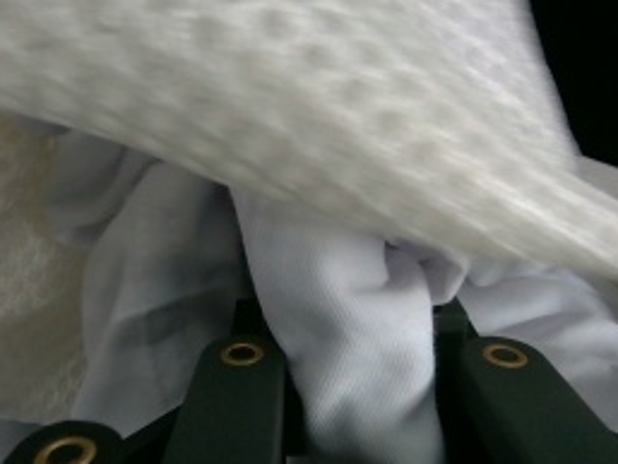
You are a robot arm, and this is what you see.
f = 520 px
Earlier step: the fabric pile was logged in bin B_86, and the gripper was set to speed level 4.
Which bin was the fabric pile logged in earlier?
The fabric pile was logged in bin B_86.

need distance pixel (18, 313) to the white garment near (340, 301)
~66 millimeters.

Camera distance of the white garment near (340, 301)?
~72 millimeters.

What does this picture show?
It shows a close-up of white and cream fabrics around the dark fingers of a gripper.

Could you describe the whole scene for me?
A dark gripper with brass-coloured rings is closed around, or reaching into, a bunch of pale, folded fabric. A cream textured cloth with a dimpled pattern hangs across the top of the view, slightly blurred. More off-white material shows at the left, and the upper right corner is black.

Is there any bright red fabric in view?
No, the fabrics in view are all white, cream or greyish.

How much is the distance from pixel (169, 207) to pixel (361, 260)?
~34 millimeters.

